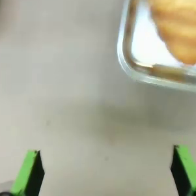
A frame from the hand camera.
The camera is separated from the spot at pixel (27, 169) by 4.6 in.
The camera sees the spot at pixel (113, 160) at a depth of 11.0 in.
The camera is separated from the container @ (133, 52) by 9.6 in.
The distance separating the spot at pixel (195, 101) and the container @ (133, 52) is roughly 3.7 in.
